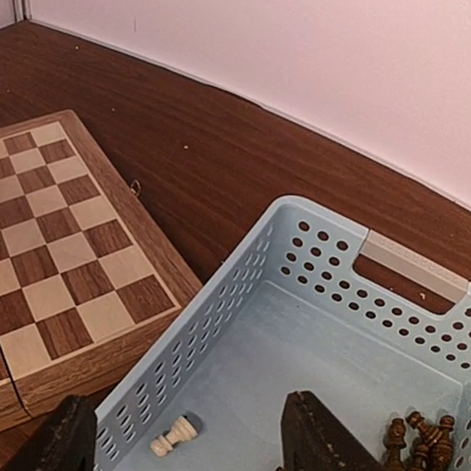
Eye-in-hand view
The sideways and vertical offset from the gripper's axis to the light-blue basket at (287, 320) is 2.9 in right and 4.5 in down.
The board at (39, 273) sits 11.1 in from the camera.
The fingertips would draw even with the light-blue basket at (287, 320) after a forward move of 6.6 in.
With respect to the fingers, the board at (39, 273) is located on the left.
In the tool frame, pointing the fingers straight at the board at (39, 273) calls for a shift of 4.1 in left and 3.1 in down.
